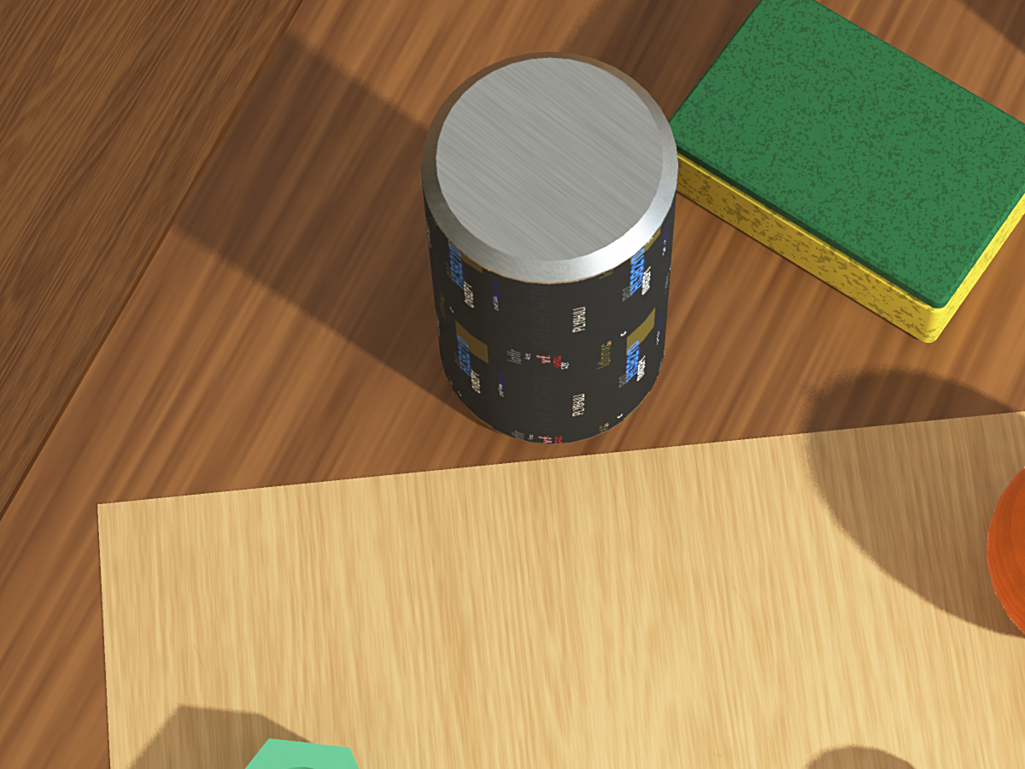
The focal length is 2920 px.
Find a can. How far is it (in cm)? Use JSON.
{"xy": [550, 243], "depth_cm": 73.6}
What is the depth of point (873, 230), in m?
0.83
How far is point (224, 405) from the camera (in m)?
0.85
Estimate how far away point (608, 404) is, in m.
0.82
